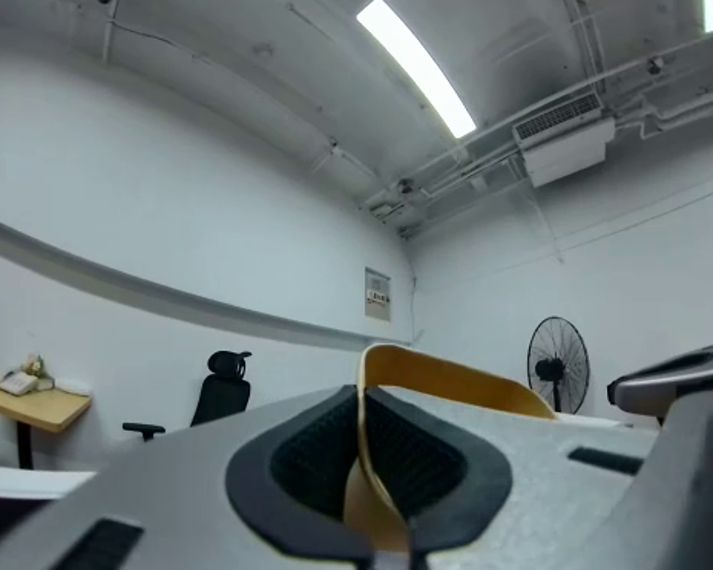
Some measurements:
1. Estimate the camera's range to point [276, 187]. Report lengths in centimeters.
196.9 centimeters
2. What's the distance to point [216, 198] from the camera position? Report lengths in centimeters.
153.7 centimeters
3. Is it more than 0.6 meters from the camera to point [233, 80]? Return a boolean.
true
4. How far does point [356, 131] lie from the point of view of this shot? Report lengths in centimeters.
212.1 centimeters
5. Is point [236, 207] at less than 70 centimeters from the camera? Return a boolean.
false
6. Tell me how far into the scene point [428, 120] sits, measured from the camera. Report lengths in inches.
72.1 inches
